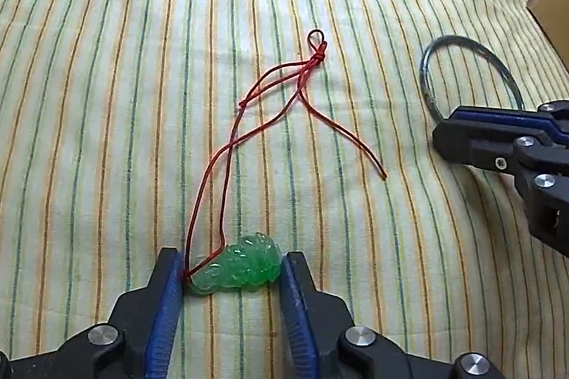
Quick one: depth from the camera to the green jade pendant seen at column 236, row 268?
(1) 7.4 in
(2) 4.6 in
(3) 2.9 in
2
